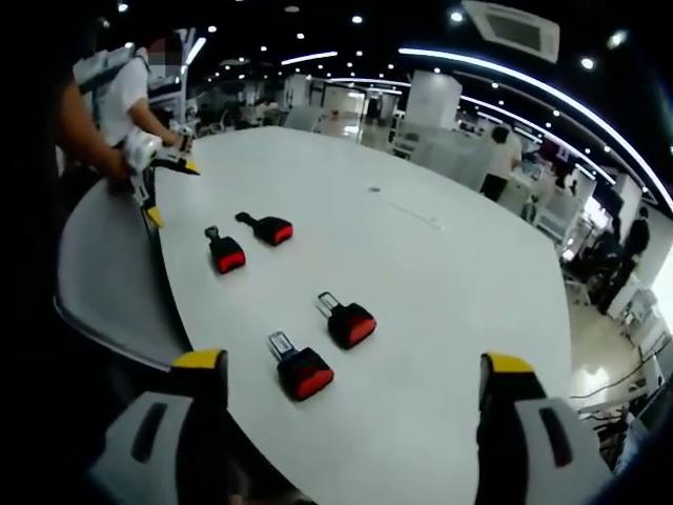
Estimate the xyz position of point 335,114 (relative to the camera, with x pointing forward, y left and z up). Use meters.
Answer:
(5.305, 0.223, 4.023)

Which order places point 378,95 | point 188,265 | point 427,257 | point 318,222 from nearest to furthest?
point 188,265, point 427,257, point 318,222, point 378,95

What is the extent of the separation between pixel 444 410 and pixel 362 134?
615.1cm

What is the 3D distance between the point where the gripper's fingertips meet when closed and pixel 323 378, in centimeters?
11.1

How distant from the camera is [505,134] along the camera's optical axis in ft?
5.555

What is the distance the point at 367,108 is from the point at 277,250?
6.313 m

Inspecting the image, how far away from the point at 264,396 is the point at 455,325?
0.949 feet

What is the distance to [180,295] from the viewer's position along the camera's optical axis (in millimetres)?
276

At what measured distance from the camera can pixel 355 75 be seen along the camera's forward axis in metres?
5.369

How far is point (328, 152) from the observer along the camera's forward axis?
1.062 meters

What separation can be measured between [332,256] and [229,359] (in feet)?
0.813

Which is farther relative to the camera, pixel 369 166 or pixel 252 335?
pixel 369 166

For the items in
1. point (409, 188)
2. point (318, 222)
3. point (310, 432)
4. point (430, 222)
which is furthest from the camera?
point (409, 188)

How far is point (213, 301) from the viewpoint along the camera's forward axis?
0.283 metres

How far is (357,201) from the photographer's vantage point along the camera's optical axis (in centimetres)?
60.1

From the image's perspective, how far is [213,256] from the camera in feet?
1.060

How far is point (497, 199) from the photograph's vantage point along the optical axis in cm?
223.9

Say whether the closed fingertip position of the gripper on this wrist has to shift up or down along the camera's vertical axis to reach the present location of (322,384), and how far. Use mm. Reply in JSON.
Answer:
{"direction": "down", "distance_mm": 74}

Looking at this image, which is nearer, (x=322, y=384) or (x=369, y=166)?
(x=322, y=384)

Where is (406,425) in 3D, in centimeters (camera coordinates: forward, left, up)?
(18.9, -7.0, -18.7)

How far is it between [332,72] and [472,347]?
8145mm

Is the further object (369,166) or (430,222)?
(369,166)

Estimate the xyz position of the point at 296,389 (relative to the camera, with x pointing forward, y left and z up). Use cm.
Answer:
(19.5, 4.9, -13.5)

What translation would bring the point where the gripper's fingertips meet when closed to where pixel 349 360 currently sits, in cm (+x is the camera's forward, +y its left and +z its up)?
(12.6, -0.3, -6.3)

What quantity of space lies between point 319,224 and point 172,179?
67.3 cm

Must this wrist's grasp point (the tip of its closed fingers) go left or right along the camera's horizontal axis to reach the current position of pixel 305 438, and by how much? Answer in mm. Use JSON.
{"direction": "left", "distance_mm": 43}

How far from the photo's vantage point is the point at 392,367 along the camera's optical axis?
0.816 ft
